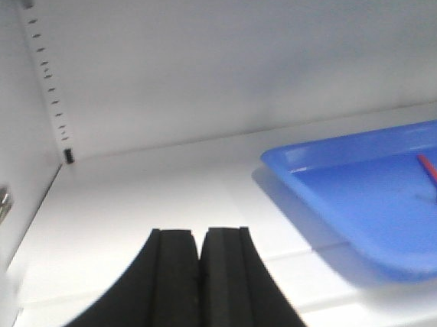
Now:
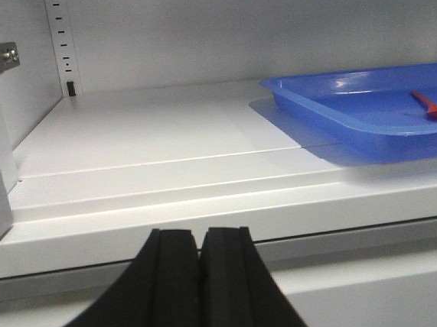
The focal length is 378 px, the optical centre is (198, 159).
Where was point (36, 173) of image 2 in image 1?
[35, 299]
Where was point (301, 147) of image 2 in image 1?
[311, 249]
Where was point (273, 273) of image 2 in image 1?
out of view
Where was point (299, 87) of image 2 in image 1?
[303, 157]
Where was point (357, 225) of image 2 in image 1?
out of view
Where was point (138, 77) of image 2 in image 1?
[138, 137]
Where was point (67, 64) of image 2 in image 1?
[63, 133]
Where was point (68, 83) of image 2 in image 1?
[65, 151]
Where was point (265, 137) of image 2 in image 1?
[273, 233]
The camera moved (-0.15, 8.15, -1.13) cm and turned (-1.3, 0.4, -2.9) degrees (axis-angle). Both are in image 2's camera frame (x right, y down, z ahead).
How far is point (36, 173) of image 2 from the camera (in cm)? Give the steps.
Match in image 1: (35, 299)
Lens distortion: small
Without the rotation = (35, 299) rotated by (1.3, -0.4, 2.9) degrees = (27, 281)
Shift in y = 281 - 173 = 108 px
Pixels from centre = 281 - 159 = 122 px
Depth = (focal length × move down - pixels from centre × move ahead) / shift = (378 × 8.15 - 122 × (-1.13)) / 108 = (3080.7 - (-137.86)) / 108 = 3218.56 / 108 = 29.8 cm
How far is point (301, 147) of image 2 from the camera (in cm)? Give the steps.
Match in image 1: (311, 249)
Lens distortion: small
Without the rotation = (311, 249) rotated by (1.3, -0.4, 2.9) degrees = (303, 245)
Shift in y = 245 - 147 = 98 px
Pixels from centre = 245 - 159 = 86 px
Depth = (focal length × move down - pixels from centre × move ahead) / shift = (378 × 8.15 - 86 × (-1.13)) / 98 = (3080.7 - (-97.18)) / 98 = 3177.88 / 98 = 32.4 cm
